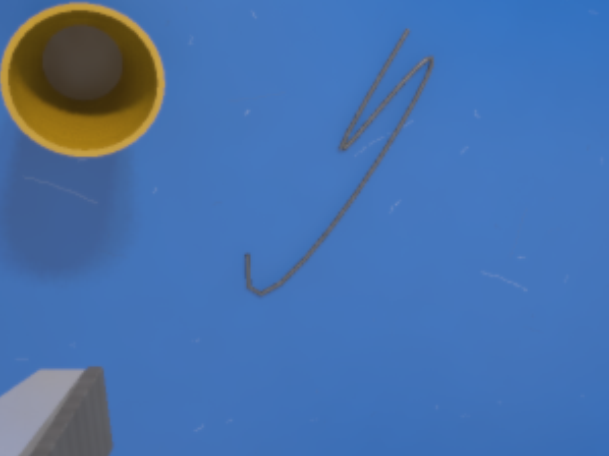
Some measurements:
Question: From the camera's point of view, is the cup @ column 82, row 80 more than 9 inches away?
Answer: Yes.

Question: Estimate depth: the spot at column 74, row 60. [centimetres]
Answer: Its depth is about 45 centimetres.

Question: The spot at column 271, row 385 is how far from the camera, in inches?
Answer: That's 21 inches.

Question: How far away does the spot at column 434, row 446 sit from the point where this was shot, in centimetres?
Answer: The depth is 58 centimetres.

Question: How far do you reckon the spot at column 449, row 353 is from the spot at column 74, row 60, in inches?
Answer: Approximately 12 inches.

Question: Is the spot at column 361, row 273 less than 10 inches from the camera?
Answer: No.

